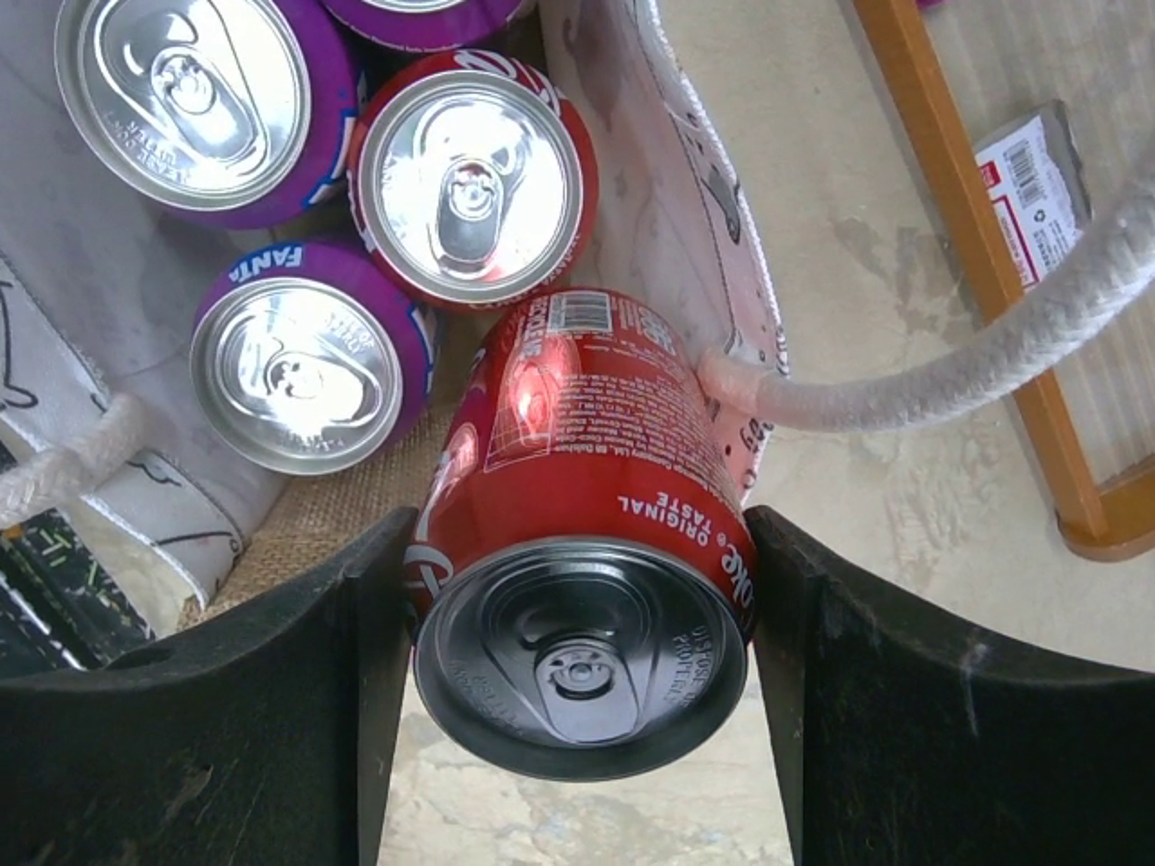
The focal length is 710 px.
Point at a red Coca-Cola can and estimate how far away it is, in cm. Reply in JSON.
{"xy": [471, 152], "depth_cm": 16.8}
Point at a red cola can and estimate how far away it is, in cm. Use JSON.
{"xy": [580, 558], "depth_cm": 10.6}
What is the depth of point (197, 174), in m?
0.16
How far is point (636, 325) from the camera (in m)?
0.16
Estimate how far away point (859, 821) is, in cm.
8.3
